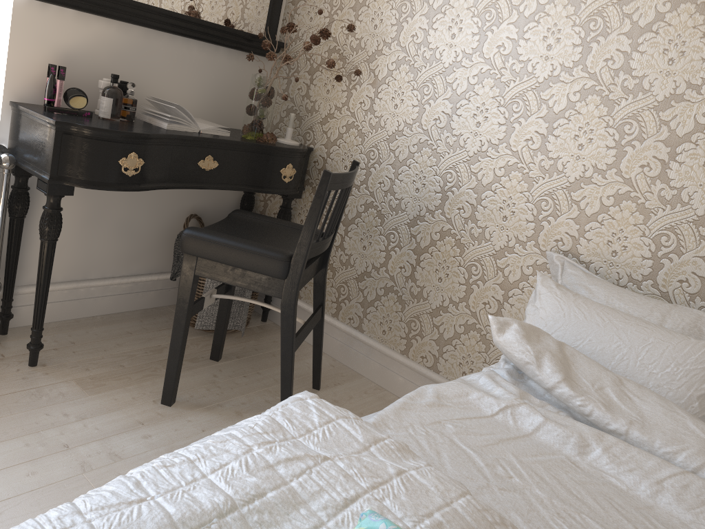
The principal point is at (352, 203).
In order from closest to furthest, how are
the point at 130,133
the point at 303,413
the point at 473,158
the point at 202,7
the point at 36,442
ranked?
the point at 303,413, the point at 36,442, the point at 130,133, the point at 473,158, the point at 202,7

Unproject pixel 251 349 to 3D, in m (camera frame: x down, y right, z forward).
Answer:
(0.59, -0.41, 2.46)

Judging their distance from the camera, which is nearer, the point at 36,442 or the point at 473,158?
the point at 36,442

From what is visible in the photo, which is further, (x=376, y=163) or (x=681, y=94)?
(x=376, y=163)

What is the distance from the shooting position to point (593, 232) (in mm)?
1872

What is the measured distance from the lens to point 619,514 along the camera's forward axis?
1044 mm

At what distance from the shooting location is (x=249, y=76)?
2723 millimetres

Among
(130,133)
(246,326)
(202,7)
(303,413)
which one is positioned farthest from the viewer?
(246,326)

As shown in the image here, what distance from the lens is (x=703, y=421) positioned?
138 cm

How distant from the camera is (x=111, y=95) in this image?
81.3 inches

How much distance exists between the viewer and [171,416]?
6.20 ft

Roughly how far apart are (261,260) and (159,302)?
3.61 ft

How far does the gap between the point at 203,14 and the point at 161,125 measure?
0.56 metres

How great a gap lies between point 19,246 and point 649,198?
2061mm

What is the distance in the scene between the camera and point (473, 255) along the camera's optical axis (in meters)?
2.14

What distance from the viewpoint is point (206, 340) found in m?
2.46

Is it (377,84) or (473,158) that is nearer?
(473,158)

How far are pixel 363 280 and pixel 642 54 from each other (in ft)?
4.24

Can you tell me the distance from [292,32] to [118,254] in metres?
1.14

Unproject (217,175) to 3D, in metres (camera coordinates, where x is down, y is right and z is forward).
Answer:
(-0.10, -0.50, 2.27)

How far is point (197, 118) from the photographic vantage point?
2.48 metres

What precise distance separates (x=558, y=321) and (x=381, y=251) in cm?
91

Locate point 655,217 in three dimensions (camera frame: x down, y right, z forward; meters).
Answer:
(0.04, 0.88, 1.76)
